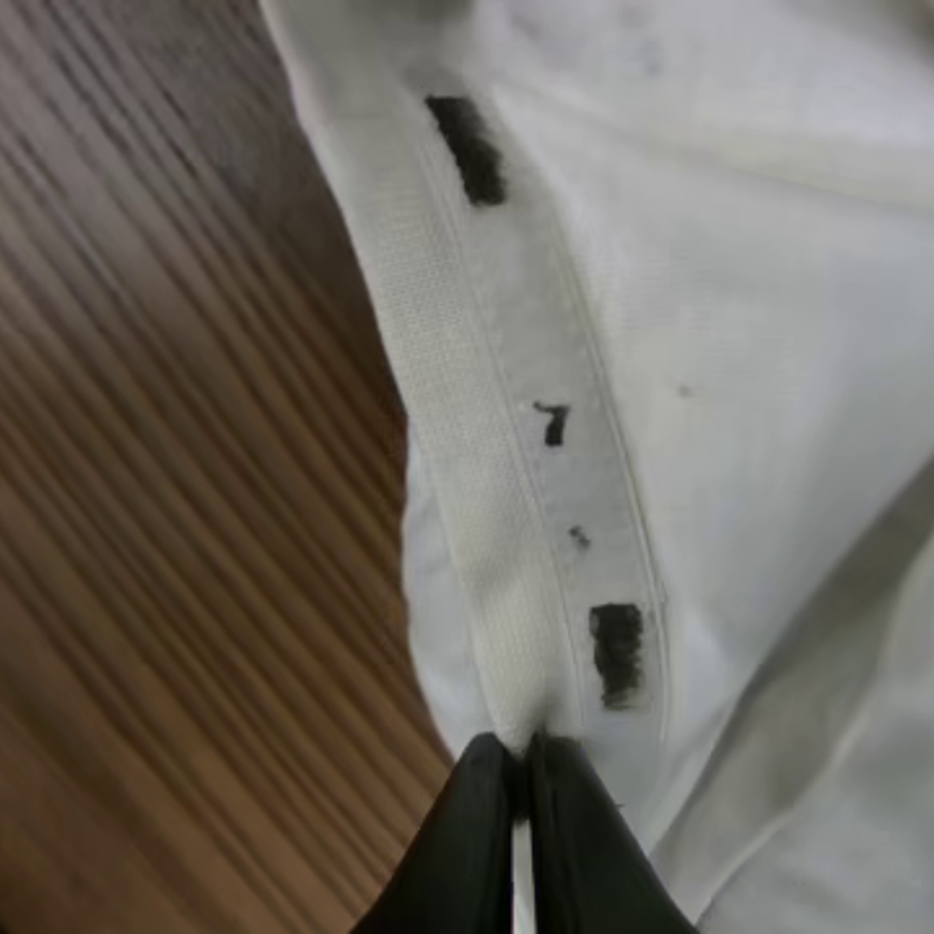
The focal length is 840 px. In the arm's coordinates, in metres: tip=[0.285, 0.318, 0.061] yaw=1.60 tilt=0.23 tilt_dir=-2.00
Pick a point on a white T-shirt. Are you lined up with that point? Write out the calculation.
White T-shirt: at (922, 595)
Where the gripper would land: (607, 559)
Offset right in the picture ~ 0.053 m
Offset up in the picture ~ -0.002 m
Picture right, in the arm's axes = (cos(yaw), sin(yaw)) = (cos(1.60), sin(1.60)) = (-0.029, 1.000)
Picture up, in the arm's axes = (-sin(yaw), cos(yaw)) = (-1.000, -0.029)
Move = offset right * picture right + offset up * picture up = 0.053 * (-0.029, 1.000) + (-0.002) * (-1.000, -0.029) = (0.000, 0.053) m
New position = tip + move = (0.285, 0.318) + (0.000, 0.053) = (0.285, 0.371) m
Distance to move = sqrt(0.000**2 + 0.053**2) = 0.053 m
Lined up (within 0.02 m)? 0.053 >= 0.02, so no
